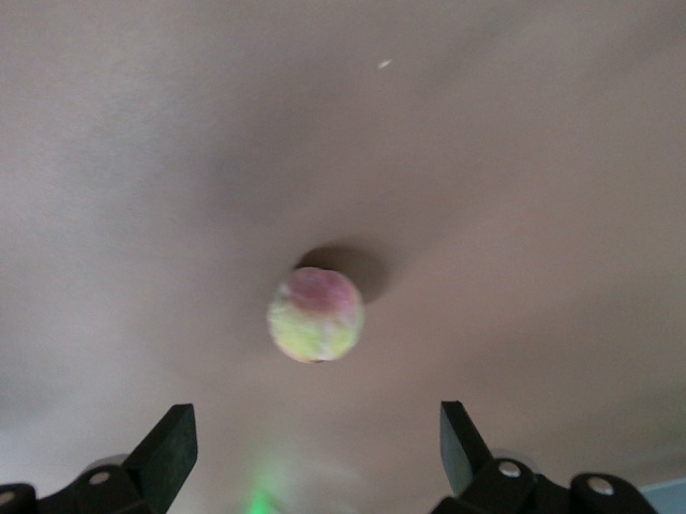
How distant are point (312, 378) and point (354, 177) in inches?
10.00

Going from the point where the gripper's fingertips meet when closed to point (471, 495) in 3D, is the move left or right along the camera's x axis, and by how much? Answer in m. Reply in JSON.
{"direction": "right", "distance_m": 0.039}

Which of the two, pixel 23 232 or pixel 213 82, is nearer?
pixel 213 82

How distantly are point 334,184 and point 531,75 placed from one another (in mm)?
145

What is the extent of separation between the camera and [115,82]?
261 mm

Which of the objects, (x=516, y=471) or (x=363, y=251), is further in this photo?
(x=363, y=251)

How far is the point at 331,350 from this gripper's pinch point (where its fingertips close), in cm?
16.6

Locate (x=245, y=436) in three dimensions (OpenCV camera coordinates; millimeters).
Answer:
(-131, 235, 545)

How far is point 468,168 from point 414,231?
0.214 ft

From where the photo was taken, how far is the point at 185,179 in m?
0.304

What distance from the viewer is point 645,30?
0.238m

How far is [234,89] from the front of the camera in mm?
263

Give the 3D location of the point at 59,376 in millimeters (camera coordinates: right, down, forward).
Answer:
(-324, 133, 465)

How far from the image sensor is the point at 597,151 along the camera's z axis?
0.285 metres

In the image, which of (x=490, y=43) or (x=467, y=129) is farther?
(x=467, y=129)

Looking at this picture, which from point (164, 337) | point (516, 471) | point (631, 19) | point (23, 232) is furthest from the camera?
point (164, 337)

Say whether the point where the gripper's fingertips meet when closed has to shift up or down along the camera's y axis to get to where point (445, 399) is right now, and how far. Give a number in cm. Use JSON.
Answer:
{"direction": "down", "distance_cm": 10.6}

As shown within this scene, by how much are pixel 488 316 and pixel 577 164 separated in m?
0.162

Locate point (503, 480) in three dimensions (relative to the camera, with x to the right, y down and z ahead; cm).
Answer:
(3.8, 5.4, 9.9)

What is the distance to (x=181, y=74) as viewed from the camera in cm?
25.7

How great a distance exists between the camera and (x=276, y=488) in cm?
65.2

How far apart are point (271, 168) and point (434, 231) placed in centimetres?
13.6

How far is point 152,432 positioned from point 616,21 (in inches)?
12.03

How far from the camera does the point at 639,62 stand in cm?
24.9

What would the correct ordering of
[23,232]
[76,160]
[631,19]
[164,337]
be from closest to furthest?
[631,19] → [76,160] → [23,232] → [164,337]

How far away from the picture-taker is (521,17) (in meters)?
0.235

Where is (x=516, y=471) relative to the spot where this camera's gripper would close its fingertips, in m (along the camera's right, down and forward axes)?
(0.053, -0.007, -0.062)
